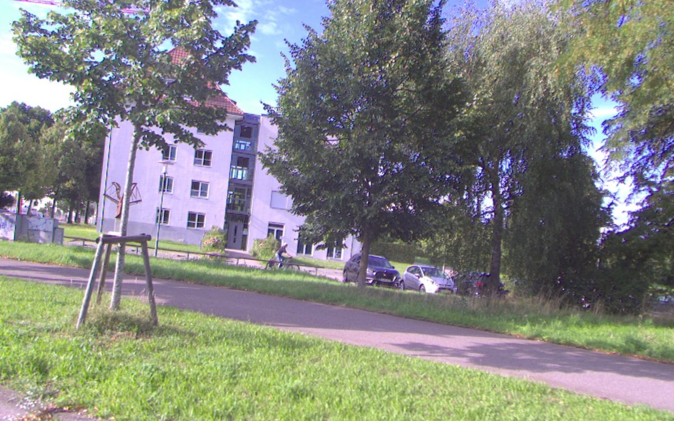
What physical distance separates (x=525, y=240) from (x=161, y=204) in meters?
36.0

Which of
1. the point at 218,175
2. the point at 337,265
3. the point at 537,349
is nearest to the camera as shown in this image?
the point at 537,349

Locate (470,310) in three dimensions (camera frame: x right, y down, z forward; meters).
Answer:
(3.16, 2.27, 12.60)

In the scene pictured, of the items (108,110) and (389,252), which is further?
(389,252)

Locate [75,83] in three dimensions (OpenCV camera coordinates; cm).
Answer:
(-319, -148, 661)

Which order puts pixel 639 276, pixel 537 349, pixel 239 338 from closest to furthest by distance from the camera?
pixel 239 338 → pixel 537 349 → pixel 639 276

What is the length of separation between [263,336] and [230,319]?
1585 millimetres

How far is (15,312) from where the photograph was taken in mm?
7068

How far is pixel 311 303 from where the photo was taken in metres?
12.3

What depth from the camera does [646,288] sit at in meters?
19.0

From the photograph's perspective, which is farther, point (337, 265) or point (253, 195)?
point (253, 195)

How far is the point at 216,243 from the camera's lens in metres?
37.9

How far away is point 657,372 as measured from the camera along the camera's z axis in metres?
8.48

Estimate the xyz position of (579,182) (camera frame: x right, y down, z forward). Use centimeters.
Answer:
(800, -86, 1806)

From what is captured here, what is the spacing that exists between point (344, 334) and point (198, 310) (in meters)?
2.86

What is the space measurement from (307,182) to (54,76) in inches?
363

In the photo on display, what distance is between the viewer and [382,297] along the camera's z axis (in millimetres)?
13962

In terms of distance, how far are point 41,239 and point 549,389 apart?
22648 mm

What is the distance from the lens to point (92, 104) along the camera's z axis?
6456 mm

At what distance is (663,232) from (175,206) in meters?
37.8

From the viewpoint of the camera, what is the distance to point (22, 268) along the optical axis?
43.4 ft

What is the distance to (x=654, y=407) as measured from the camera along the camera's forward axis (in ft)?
19.8

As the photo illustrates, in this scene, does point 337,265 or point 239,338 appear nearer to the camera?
point 239,338
